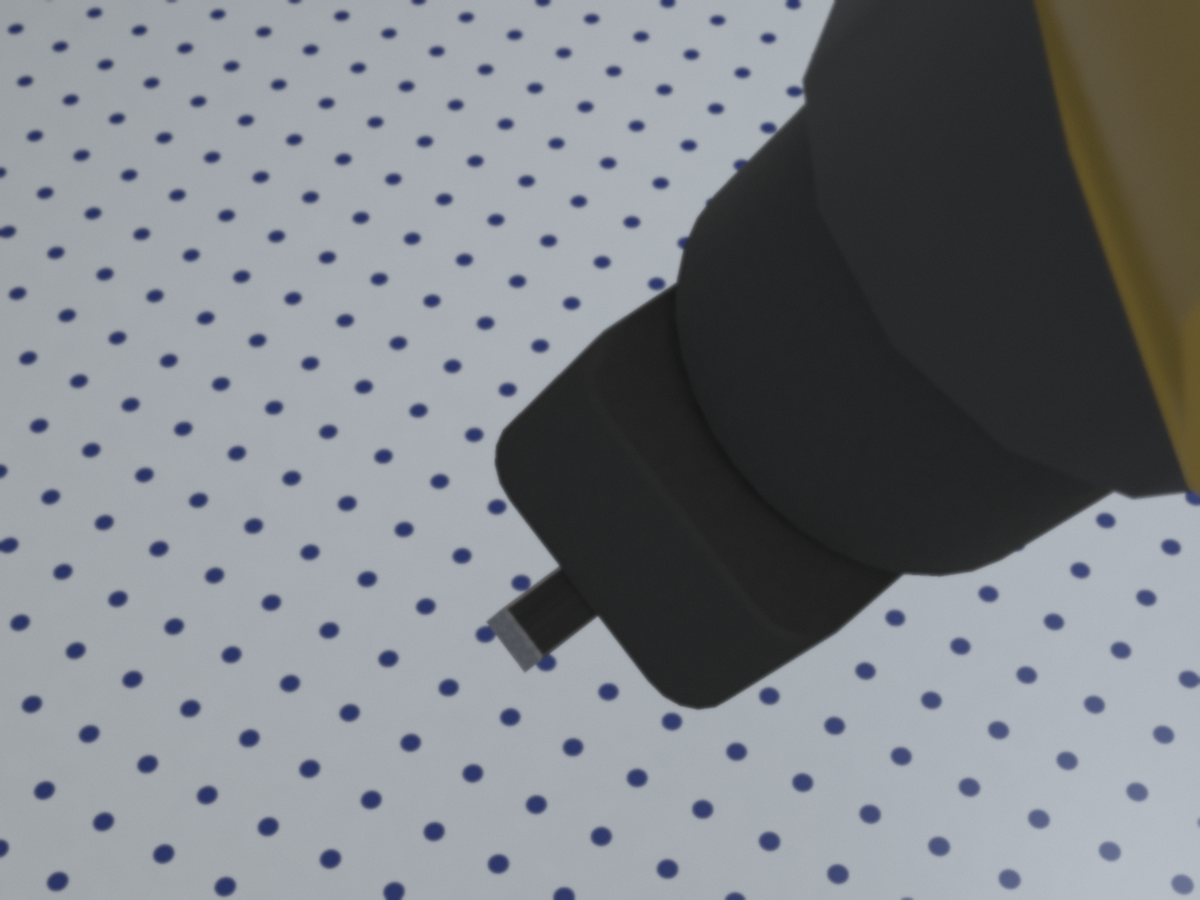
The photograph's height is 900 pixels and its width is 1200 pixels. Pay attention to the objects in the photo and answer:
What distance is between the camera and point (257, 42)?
7.278 ft

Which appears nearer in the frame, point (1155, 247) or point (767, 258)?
point (1155, 247)

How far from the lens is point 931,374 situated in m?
0.239

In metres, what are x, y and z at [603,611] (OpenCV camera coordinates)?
(0.000, 0.022, 0.296)

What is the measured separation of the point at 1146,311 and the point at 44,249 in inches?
77.05

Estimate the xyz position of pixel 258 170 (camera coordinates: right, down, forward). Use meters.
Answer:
(-0.328, -0.268, 2.108)

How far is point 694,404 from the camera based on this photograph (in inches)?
11.13

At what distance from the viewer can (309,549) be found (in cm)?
183.7

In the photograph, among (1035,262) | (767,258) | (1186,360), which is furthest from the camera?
(767,258)

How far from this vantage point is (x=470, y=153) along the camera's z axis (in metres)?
2.115

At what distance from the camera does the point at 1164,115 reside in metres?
0.174

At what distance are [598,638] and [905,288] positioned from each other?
155.1 cm

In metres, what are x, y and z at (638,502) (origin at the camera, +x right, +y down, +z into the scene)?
(0.005, 0.007, 0.279)

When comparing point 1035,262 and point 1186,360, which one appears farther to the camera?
point 1035,262

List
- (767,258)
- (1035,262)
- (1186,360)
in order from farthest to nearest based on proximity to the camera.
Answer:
(767,258) → (1035,262) → (1186,360)

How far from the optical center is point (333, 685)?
1756 mm

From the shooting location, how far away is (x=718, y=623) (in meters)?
0.280

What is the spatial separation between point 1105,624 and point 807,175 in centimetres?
157.2

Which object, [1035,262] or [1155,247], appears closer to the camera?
[1155,247]

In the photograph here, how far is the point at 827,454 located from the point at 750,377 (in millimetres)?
14

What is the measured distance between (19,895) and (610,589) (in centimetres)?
146.2

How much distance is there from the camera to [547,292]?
2.004 m

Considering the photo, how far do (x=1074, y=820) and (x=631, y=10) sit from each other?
979 millimetres
